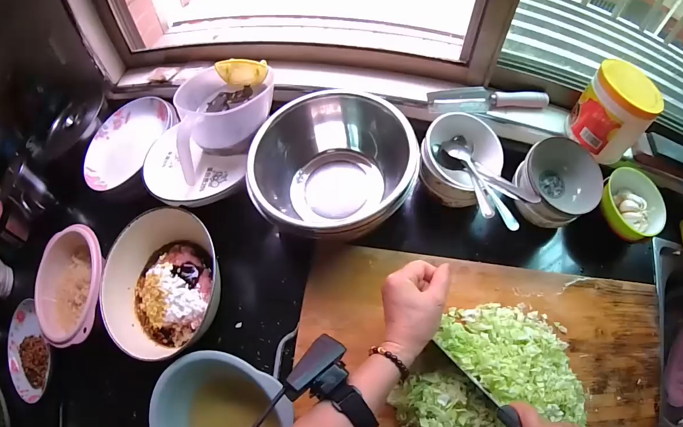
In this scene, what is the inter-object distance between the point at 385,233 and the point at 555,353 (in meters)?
0.328

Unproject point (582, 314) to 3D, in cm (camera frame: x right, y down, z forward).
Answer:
(33.3, 13.9, 39.9)

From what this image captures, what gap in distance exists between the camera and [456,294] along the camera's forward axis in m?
0.435

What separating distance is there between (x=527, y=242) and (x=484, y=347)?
246mm

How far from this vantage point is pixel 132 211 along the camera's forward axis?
0.493 metres

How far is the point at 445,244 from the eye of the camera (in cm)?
57.1

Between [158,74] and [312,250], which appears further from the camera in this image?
[158,74]

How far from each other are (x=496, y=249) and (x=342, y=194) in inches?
10.84

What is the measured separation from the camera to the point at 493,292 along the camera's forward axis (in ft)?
1.407

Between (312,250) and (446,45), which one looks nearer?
(312,250)

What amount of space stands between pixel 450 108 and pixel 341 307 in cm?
31.4

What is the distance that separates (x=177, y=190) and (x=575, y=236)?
621 mm

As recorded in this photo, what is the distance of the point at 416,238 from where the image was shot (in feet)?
1.903

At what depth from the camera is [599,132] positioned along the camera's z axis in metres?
0.388

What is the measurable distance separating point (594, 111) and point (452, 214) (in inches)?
11.25

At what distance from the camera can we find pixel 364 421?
27.8cm

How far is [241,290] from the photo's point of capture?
19.70 inches

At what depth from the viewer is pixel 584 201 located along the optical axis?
395mm

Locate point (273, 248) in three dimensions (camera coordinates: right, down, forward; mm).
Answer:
(-101, 49, 510)

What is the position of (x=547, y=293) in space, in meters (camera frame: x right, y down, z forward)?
(0.281, 0.109, 0.419)
